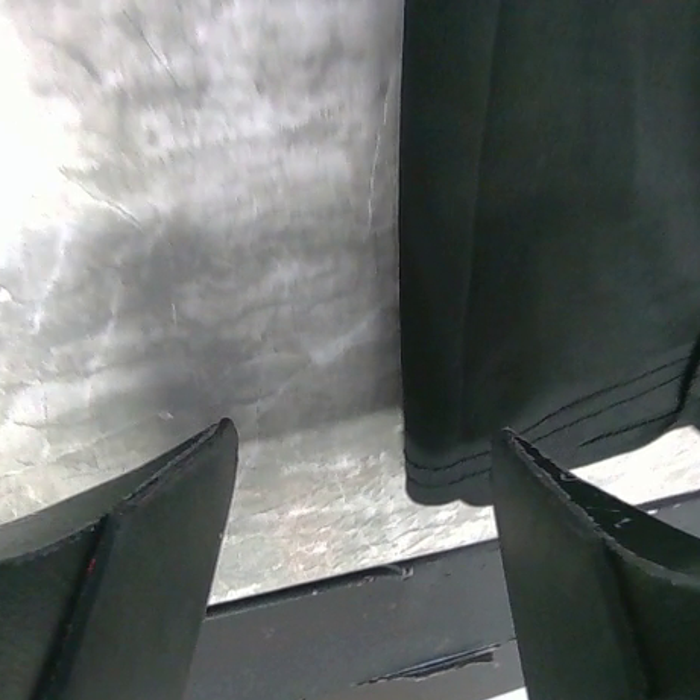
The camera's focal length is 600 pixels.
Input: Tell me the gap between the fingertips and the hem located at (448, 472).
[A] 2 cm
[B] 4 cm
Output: [B] 4 cm
